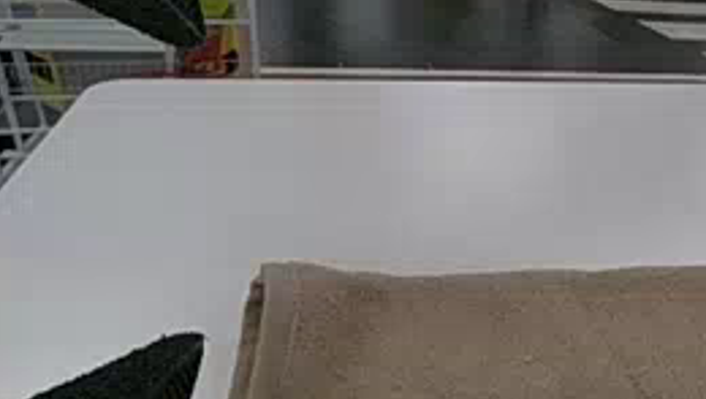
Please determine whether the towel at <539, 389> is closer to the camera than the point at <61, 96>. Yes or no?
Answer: yes
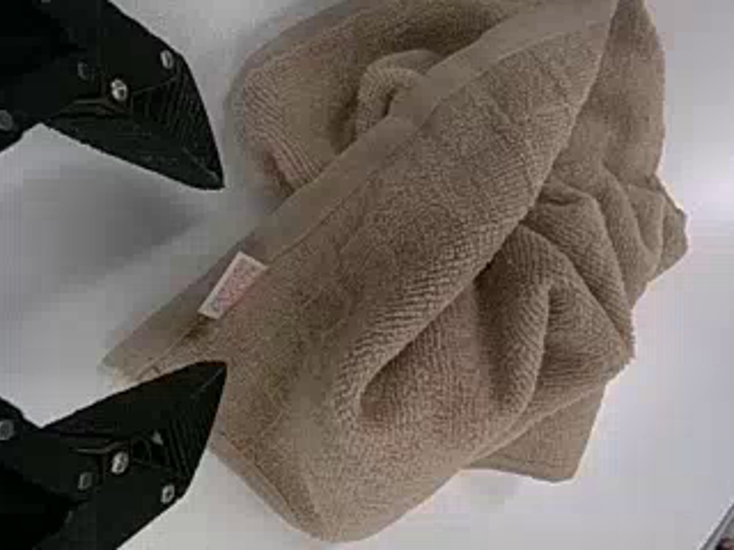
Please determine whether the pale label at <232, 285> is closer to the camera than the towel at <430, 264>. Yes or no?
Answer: no
